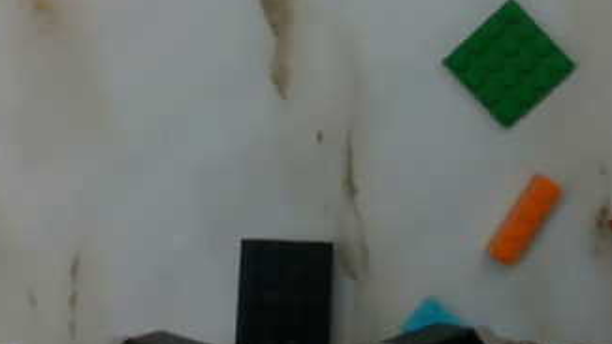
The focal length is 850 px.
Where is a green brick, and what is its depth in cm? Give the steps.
Pixel: (507, 61)
Opposite edges: (476, 29), (541, 98)
Span in pixels = √((541 − 476)² + (98 − 29)²) = 95 px
Real span ≈ 3.2 cm
Depth = focal length × real span / span in pixels = 850 × 3.2 / 95 = 28.6 cm
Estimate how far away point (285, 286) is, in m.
0.288
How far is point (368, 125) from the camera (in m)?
0.292
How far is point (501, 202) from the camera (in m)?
0.293
